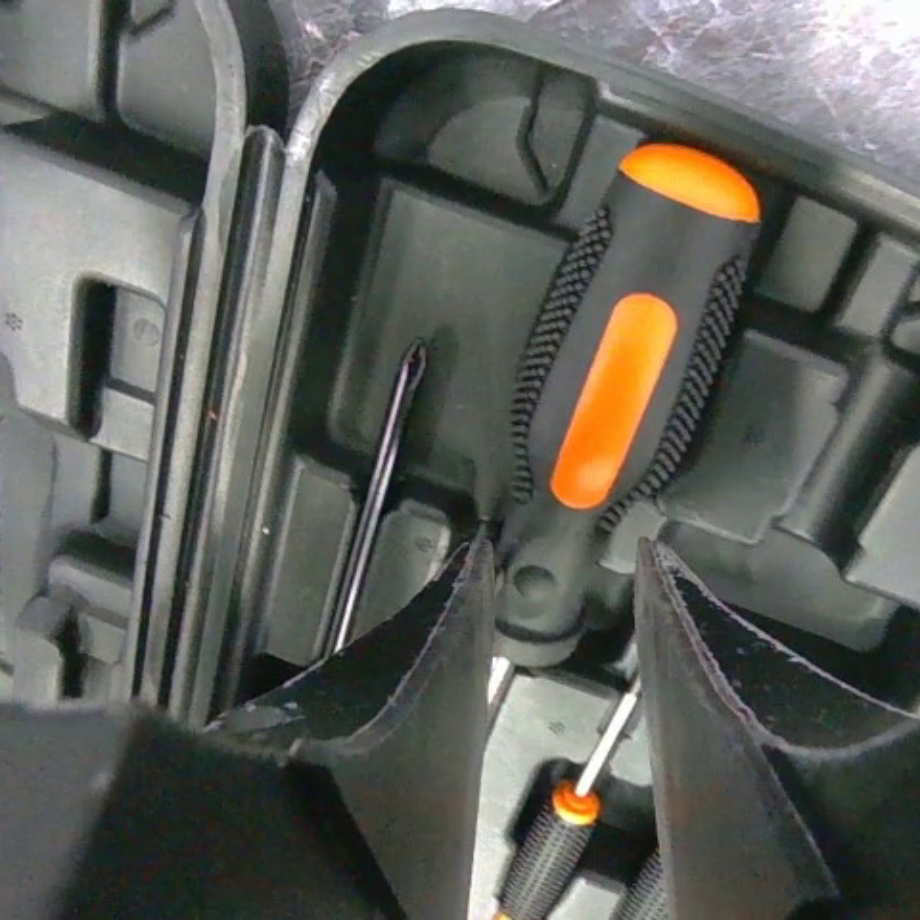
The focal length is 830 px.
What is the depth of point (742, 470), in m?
0.149
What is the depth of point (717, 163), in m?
0.130
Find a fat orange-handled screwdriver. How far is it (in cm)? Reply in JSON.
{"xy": [629, 330], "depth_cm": 13.1}
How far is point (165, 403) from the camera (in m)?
0.151
